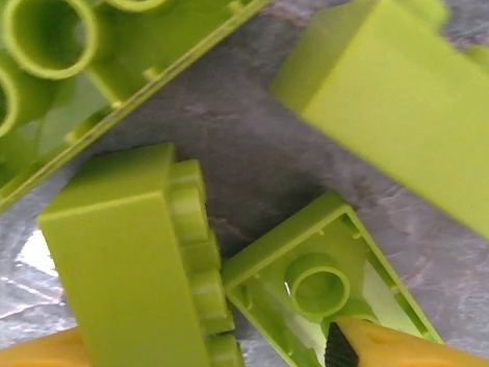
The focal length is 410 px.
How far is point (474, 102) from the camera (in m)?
0.058
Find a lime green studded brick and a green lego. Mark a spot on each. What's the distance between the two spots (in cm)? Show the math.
Lime green studded brick: at (318, 269), depth ~ 9.4 cm
Green lego: at (31, 40), depth ~ 6.4 cm
Offset in the image plane ~ 6.7 cm
Depth offset = 9.4 - 6.4 = 3.0 cm
Straight-line distance = sqrt(offset in the image plane**2 + depth offset**2) = sqrt(6.7**2 + 3.0**2) = 7.3 cm
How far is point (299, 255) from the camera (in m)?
0.097
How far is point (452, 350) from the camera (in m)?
0.073
